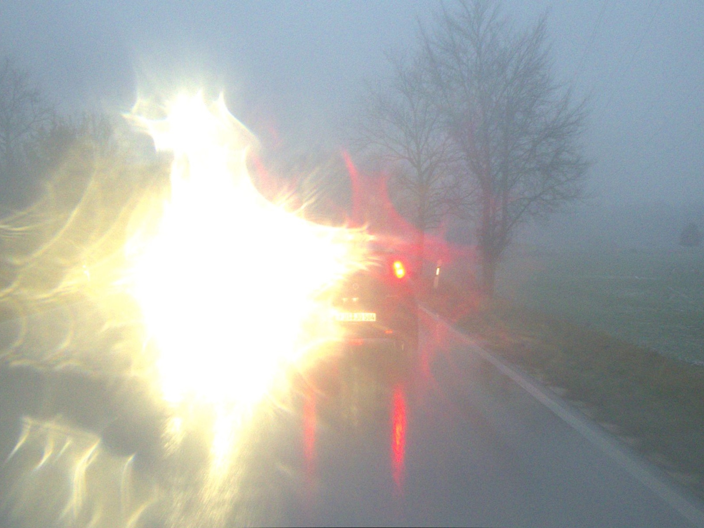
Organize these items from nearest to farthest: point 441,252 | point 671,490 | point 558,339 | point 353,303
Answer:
point 671,490 < point 353,303 < point 558,339 < point 441,252

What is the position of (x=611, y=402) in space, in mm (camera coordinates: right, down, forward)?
(2419, 1284, 14040)

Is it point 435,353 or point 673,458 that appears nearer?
point 673,458

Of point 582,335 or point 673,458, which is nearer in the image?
point 673,458

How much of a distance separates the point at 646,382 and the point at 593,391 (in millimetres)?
686

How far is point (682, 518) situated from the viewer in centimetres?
844

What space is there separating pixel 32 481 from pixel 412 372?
9.74 m

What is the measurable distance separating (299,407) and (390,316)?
1603mm

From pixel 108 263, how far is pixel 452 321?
77.1 ft

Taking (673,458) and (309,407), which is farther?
(309,407)

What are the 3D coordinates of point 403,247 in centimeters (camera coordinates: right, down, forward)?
(65, -21, 1892)

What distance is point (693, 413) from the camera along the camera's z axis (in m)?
12.7

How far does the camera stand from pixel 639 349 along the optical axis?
62.1ft

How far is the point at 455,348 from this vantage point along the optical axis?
1862 cm

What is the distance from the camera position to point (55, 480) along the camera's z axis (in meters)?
9.47

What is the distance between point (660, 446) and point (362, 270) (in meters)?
8.07

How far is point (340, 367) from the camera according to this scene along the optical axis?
61.4 feet

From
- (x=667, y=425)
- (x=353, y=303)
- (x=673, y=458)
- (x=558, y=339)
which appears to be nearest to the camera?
(x=673, y=458)

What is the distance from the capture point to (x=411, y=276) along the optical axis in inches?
744

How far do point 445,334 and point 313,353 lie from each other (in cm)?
166

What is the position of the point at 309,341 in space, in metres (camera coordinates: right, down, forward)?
(-0.52, 0.95, 18.75)

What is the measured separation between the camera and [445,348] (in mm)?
18636

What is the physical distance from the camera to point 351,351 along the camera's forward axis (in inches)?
736
